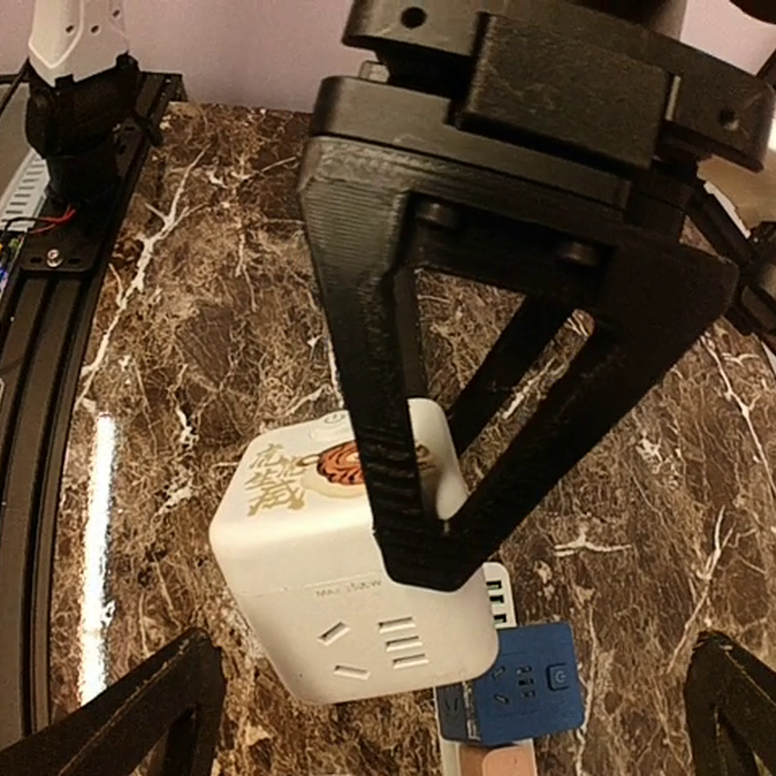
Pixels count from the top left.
Which sideways nudge to the white cube adapter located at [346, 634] is the risky one with the blue cube plug nearby, left or right from the camera's view?
A) left
B) right
-> B)
To push the blue cube plug off the nearer of the photo's left and right edges, which side of it do I poke, left or right?
A) left
B) right
-> A)
With zero at the image's left edge, would a horizontal ruler reading at the white cube adapter exceed one at the white power strip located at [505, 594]?
A) yes
B) no
-> B)
If both were the same real size, which would look smaller in the photo: the blue cube plug or the white cube adapter?
A) the white cube adapter
B) the blue cube plug
-> B)
If a grasp were aimed at the exact centre of this view, on which side of the gripper would the white power strip be, left or right?
A) left
B) right
-> B)
